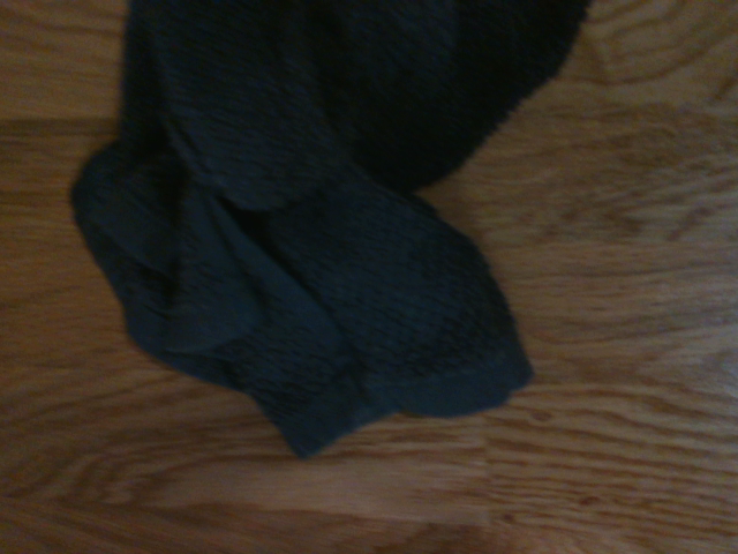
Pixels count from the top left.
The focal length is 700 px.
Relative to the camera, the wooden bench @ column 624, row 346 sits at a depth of 10.6 in.
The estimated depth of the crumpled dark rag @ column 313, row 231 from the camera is 10.7 in.
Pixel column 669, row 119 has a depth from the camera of 10.3 in.
